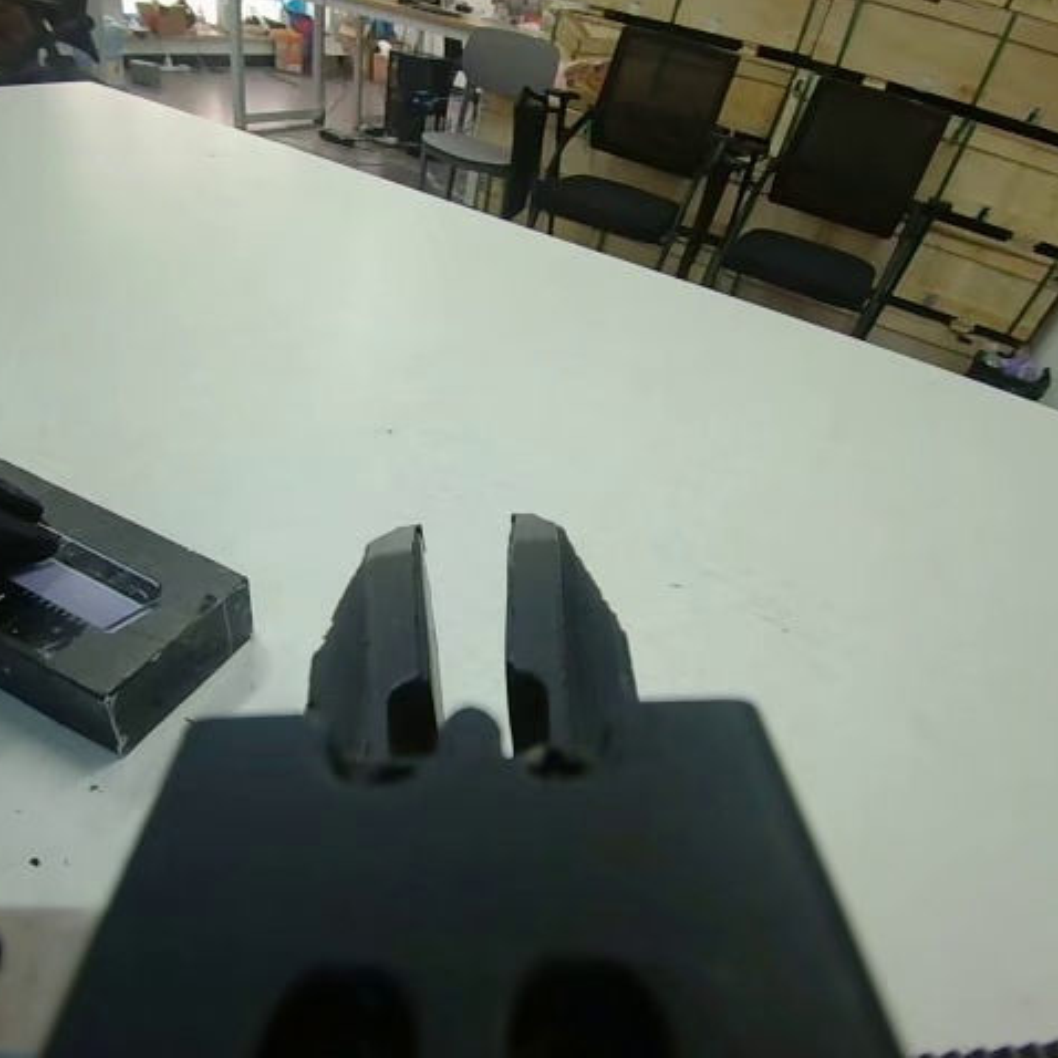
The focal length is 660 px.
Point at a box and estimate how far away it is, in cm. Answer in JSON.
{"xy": [131, 658], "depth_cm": 17.3}
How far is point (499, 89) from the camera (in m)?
2.35
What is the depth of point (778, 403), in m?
0.42
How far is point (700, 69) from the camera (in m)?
2.12
